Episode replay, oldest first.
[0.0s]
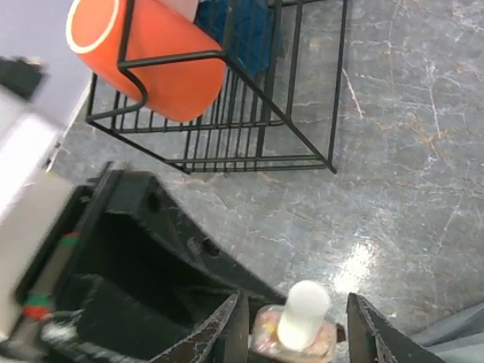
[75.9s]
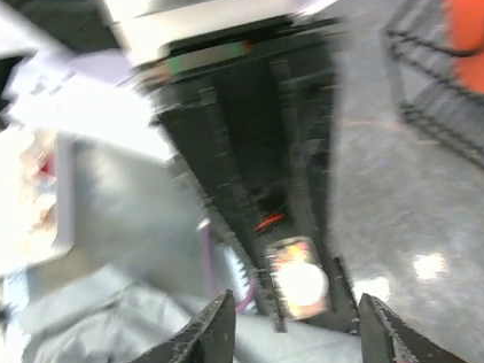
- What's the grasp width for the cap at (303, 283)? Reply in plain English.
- The span of the cap at (303, 283) from edge to edge is 0.022 meters.
